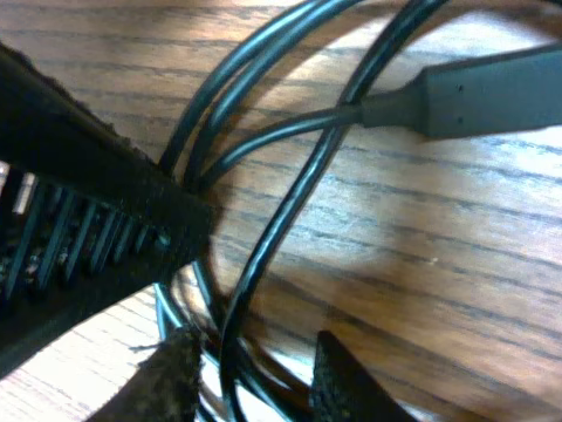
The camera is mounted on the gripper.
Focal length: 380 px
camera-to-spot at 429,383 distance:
93 mm.
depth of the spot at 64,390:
128 mm.
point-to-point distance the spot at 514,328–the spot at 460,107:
50 mm.
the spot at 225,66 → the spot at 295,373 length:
81 mm.
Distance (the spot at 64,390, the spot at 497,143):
151 mm.
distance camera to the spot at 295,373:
102 mm.
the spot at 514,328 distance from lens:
86 mm.
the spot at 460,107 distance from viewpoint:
78 mm.
